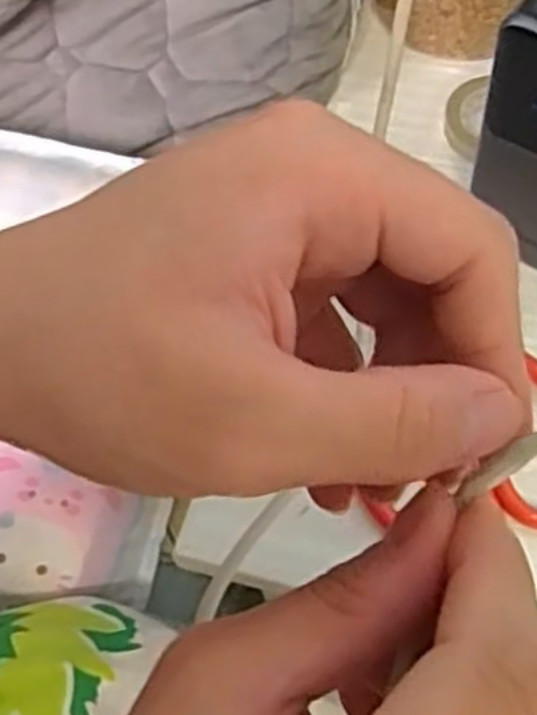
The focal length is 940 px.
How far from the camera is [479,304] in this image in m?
0.18

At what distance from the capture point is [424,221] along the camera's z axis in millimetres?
174

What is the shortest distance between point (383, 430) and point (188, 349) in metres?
0.04

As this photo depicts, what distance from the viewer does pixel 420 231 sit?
174 mm

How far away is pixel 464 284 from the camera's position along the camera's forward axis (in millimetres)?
181

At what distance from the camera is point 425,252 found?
0.580ft

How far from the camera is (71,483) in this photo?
0.45m

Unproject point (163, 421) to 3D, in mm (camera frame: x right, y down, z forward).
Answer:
(-17, 10, 153)

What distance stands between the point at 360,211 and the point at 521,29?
0.18m

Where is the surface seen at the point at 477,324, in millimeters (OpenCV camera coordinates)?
(41, -7, 182)

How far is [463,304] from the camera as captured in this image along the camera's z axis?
0.18 metres

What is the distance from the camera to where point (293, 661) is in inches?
6.88

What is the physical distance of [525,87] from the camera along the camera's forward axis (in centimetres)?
33.3

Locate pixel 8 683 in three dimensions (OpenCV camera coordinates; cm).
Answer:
(-10.5, 13.2, 38.8)
